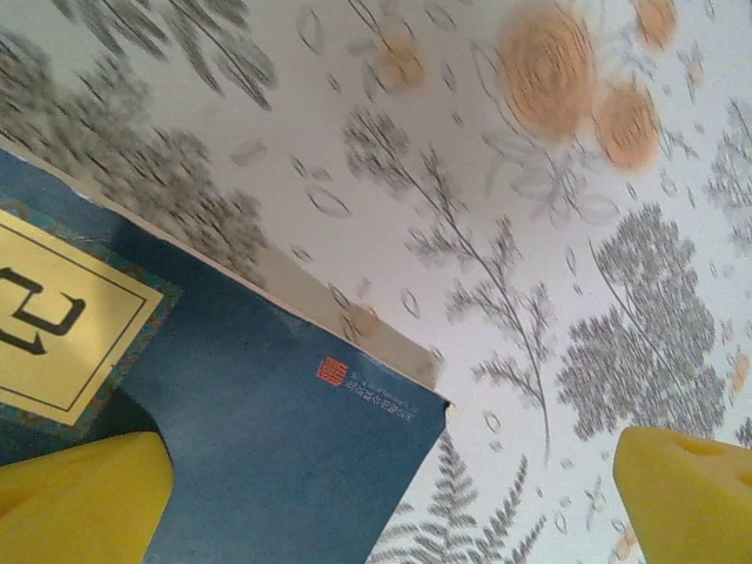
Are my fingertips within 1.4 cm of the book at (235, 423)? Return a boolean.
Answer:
False
